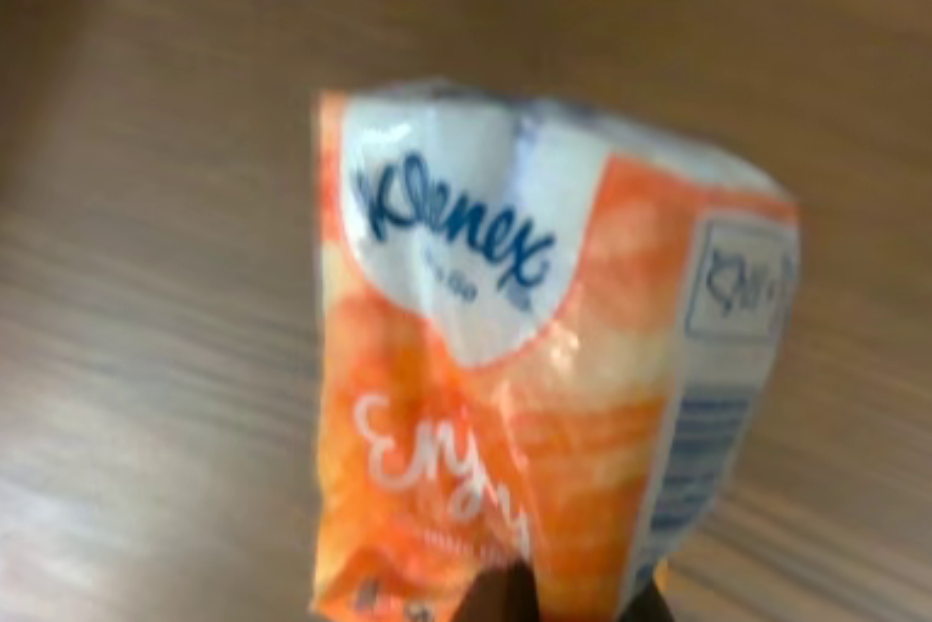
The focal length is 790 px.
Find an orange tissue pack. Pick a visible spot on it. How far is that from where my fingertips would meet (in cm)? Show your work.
Where the fingertips would meet: pixel (549, 615), depth ≈ 9.5 cm
Orange tissue pack: pixel (561, 251), depth ≈ 7.1 cm
Ahead = object depth - fingertip depth = 7.1 - 9.5 = -2.4 cm
Right of the fingertips ≈ 0.1 cm
Down from the fingertips ≈ -4.2 cm
Total distance = sqrt(ahead^2 + right^2 + down^2) = sqrt((-2.4)^2 + 0.1^2 + (-4.2)^2) = 4.8 cm
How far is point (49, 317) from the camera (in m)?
0.215
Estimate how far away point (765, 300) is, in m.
0.079
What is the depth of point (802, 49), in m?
0.157
